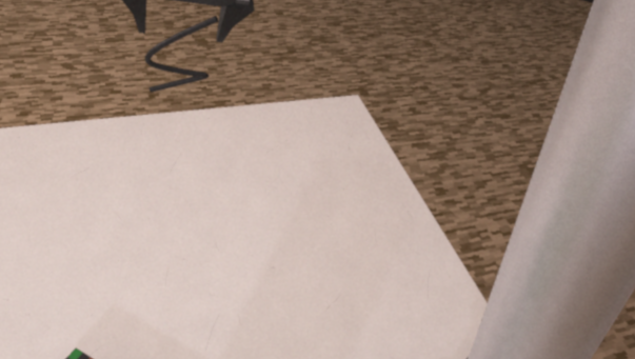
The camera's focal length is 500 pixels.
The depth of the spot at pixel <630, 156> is 0.211 metres.
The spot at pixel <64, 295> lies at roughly 0.558 metres from the camera.
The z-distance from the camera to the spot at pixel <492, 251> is 1.536 metres.
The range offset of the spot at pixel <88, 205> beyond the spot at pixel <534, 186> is 0.390 metres.
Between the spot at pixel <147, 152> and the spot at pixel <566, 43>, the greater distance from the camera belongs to the spot at pixel <566, 43>.
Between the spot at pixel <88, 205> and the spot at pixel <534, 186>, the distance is 0.568 metres.
